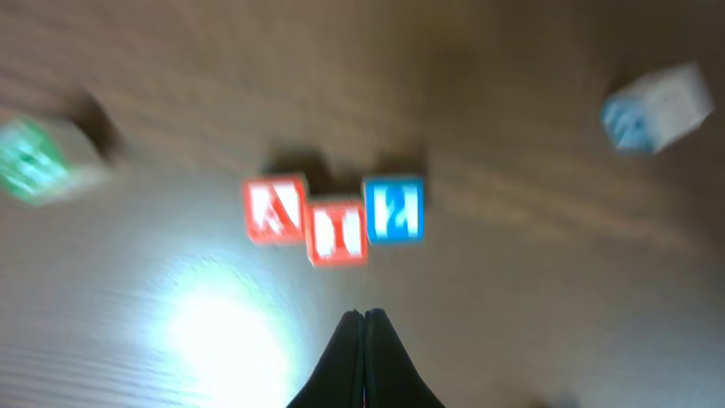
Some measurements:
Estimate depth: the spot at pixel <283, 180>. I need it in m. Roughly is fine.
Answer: about 0.18 meters
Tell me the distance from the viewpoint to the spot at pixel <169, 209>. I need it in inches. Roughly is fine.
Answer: about 8 inches
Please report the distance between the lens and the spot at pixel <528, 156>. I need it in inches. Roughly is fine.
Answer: about 9 inches
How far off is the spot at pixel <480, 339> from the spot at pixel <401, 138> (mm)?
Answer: about 136 millimeters
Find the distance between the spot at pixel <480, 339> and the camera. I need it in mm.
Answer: about 232 millimeters
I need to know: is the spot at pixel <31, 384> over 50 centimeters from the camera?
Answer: nope
